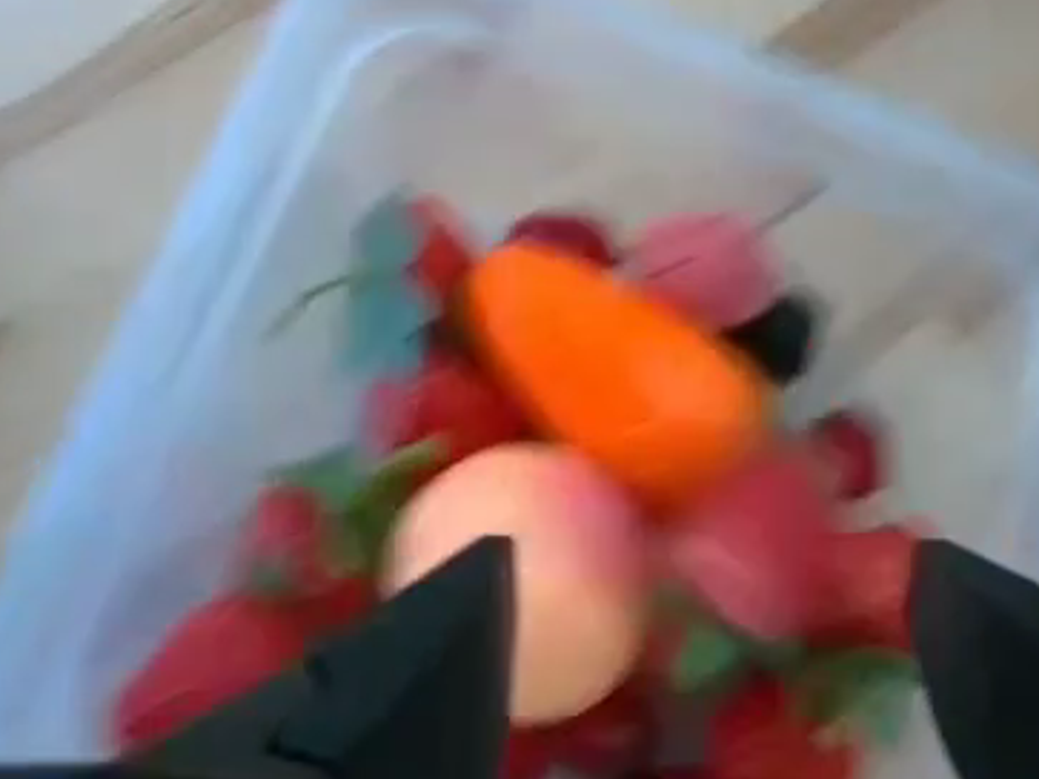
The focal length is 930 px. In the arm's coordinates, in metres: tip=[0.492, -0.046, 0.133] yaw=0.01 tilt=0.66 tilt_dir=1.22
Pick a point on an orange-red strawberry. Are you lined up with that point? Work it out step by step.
Orange-red strawberry: pixel (459, 408)
Going straight down, the gripper lands at: (568, 616)
Error right in the picture ≈ -0.023 m
Error up in the picture ≈ 0.047 m
Picture right, in the arm's axes = (cos(yaw), sin(yaw)) = (cos(0.01), sin(0.01)) = (1.000, 0.010)
Picture up, in the arm's axes = (-sin(yaw), cos(yaw)) = (-0.010, 1.000)
Move = error right × picture right + error up × picture up = -0.023 × (1.000, 0.010) + 0.047 × (-0.010, 1.000) = (-0.023, 0.047) m
Goal = tip + move = (0.492, -0.046) + (-0.023, 0.047) = (0.469, 0.001) m
Distance to move = √((-0.023)² + 0.047²) = 0.052 m
Lined up (within 0.02 m)? 0.052 ≥ 0.02, so no
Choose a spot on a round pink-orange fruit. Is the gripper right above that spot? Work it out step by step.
Round pink-orange fruit: pixel (539, 565)
Going straight down, the gripper lands at: (568, 616)
Error right in the picture ≈ -0.006 m
Error up in the picture ≈ 0.010 m
Picture right, in the arm's axes = (cos(yaw), sin(yaw)) = (cos(0.01), sin(0.01)) = (1.000, 0.010)
Picture up, in the arm's axes = (-sin(yaw), cos(yaw)) = (-0.010, 1.000)
Move = error right × picture right + error up × picture up = -0.006 × (1.000, 0.010) + 0.010 × (-0.010, 1.000) = (-0.006, 0.010) m
Goal = tip + move = (0.492, -0.046) + (-0.006, 0.010) = (0.486, -0.036) m
Distance to move = √((-0.006)² + 0.010²) = 0.012 m
Lined up (within 0.02 m)? 0.012 < 0.02, so yes
